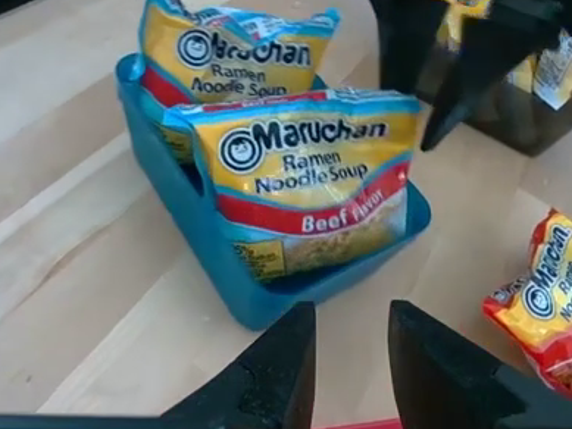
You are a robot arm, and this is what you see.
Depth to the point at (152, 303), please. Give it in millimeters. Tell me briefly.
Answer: The range from the camera to the point at (152, 303) is 277 millimeters.
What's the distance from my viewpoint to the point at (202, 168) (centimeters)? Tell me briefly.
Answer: From where the picture was taken, the point at (202, 168) is about 24.6 centimeters away.
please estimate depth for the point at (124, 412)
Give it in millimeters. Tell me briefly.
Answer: The point at (124, 412) lies at roughly 240 millimeters from the camera.
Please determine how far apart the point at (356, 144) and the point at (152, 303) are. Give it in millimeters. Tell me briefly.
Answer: A string stretched from the point at (356, 144) to the point at (152, 303) would measure 147 millimeters.
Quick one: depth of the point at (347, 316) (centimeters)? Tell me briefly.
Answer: From the viewpoint of this photo, the point at (347, 316) is 30.4 centimeters away.
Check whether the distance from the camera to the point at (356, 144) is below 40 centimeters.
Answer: yes
